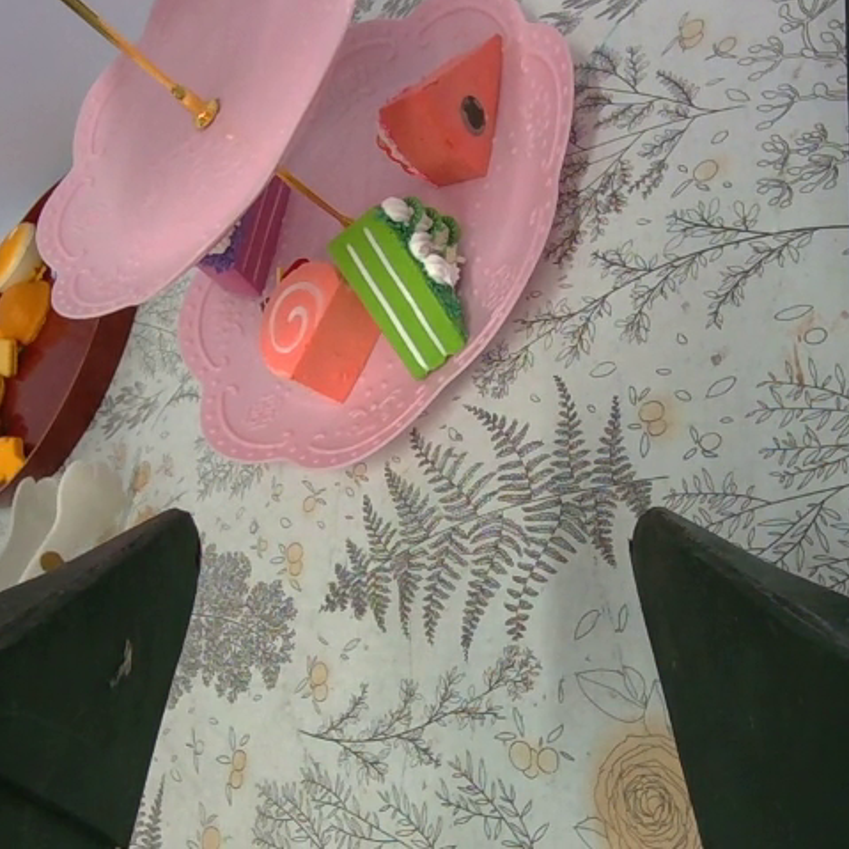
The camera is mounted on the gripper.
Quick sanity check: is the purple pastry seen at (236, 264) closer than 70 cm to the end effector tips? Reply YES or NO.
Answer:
YES
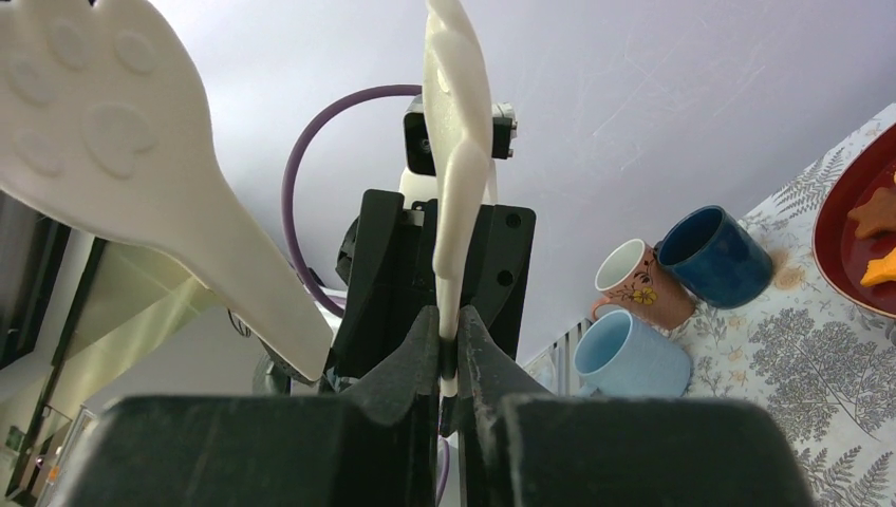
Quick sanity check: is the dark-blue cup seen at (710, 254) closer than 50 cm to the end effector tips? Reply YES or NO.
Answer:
YES
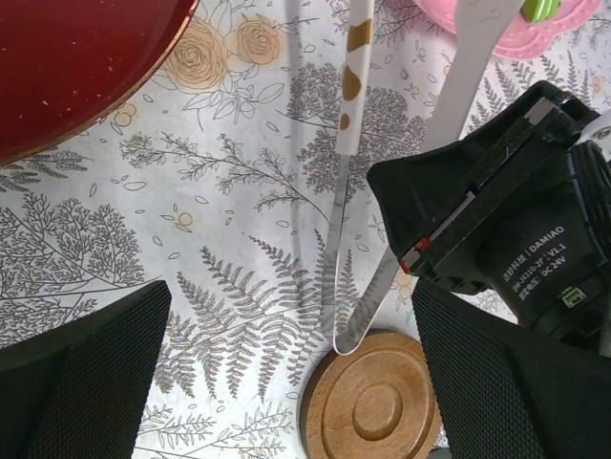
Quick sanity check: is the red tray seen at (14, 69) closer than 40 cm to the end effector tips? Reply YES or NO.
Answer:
YES
